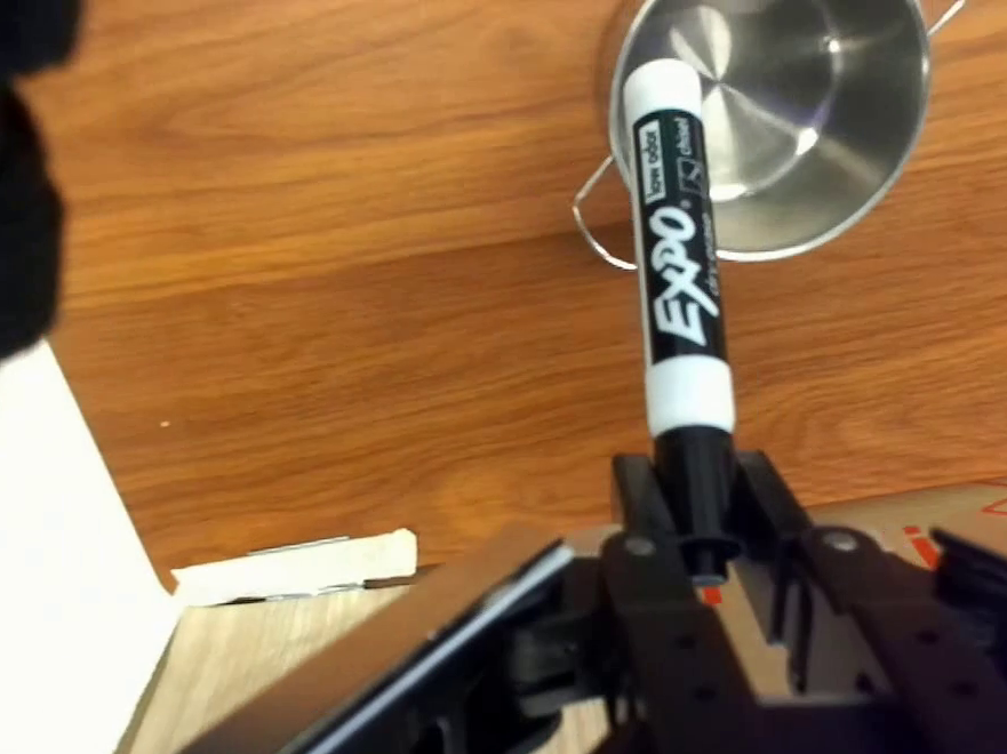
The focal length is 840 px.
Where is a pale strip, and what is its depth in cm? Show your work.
Position in the image: (300, 569)
Edge pixels: (175, 590), (417, 551)
Apparent size = sqrt((417 - 175)**2 + (590 - 551)**2) = 245 px
Actual size ~ 11.9 cm
Depth = focal length * actual size / apparent size = 840 * 11.9 / 245 = 40.8 cm
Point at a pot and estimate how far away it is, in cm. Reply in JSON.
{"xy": [818, 170], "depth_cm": 29.2}
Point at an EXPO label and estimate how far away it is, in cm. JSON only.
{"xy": [676, 253], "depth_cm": 17.6}
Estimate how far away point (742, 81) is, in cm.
29.5
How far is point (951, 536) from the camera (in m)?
0.125
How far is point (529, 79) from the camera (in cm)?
30.5
